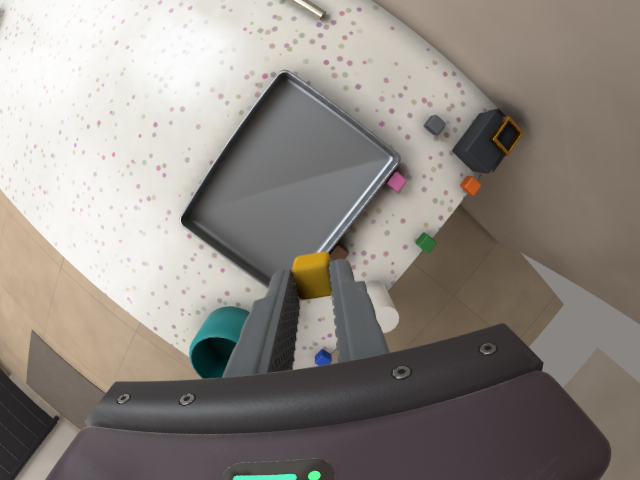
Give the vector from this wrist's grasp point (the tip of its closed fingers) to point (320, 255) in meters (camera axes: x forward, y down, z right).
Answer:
(0.006, -0.016, 0.004)

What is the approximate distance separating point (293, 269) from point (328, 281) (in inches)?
0.83

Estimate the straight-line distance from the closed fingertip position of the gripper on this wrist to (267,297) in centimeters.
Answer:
4.4

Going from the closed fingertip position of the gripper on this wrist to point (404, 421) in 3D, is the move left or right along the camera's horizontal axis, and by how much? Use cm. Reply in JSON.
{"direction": "right", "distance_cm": 1.8}

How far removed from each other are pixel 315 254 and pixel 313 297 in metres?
0.03

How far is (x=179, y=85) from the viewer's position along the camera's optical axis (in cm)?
40.0

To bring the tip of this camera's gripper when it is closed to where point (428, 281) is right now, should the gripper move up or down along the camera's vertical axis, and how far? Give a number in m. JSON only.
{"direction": "down", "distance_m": 0.172}

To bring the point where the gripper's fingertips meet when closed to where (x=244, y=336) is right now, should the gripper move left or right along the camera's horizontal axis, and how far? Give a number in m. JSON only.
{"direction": "left", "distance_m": 0.025}

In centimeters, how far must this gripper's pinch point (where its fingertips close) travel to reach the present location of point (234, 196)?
29.6

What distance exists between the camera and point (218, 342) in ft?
1.65

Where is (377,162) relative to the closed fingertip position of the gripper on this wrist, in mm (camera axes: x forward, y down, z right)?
(248, -133, 83)

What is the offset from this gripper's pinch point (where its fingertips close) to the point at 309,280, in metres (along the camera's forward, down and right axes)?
(-0.004, -0.003, -0.003)

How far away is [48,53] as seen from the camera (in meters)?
0.36

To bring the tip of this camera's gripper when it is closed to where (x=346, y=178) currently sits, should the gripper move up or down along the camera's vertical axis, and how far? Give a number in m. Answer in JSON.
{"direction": "up", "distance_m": 0.111}

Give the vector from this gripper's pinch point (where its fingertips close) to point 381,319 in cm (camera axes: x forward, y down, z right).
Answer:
(21.5, 7.7, 8.3)

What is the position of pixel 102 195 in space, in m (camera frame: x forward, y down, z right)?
(0.439, -0.073, -0.358)

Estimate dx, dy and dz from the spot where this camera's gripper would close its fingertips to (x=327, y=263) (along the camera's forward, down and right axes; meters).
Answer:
(-0.005, -0.012, 0.007)

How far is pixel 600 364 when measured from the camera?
1.53m

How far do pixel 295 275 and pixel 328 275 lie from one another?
0.061 feet

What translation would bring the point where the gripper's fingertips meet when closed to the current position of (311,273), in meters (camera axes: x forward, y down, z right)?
(-0.005, -0.007, -0.001)
